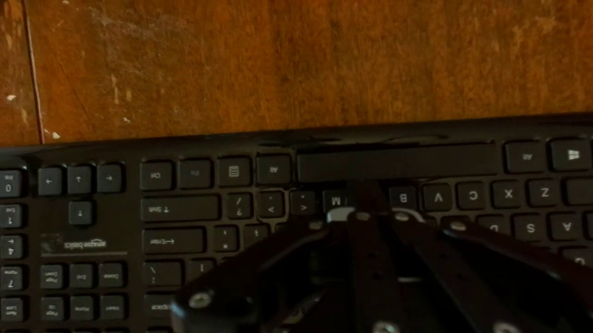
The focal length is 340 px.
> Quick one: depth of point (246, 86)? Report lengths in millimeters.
215
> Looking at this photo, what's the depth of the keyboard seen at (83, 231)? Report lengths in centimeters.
20.8
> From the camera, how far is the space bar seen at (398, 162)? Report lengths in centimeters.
19.3
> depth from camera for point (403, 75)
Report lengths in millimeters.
207
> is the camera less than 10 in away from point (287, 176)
Yes
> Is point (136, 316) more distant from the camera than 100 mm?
Yes
